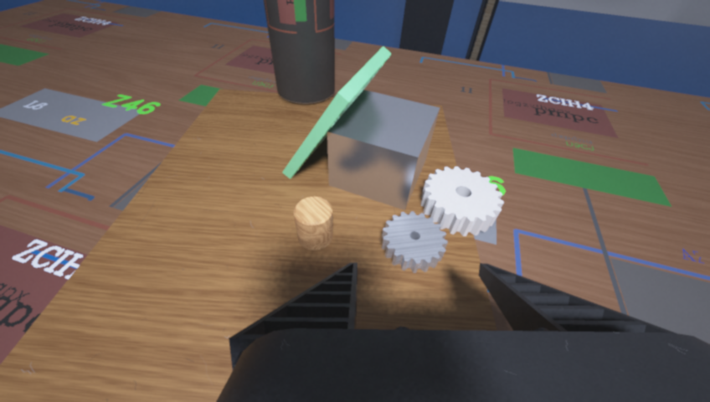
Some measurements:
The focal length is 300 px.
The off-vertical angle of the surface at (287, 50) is 0°.
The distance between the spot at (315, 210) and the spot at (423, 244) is 7.3 cm.
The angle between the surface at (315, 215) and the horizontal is 0°.
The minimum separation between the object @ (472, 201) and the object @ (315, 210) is 7.2 cm.
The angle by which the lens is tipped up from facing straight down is 43°.
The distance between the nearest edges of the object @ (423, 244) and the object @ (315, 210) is 3.4 cm.
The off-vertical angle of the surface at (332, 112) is 0°.
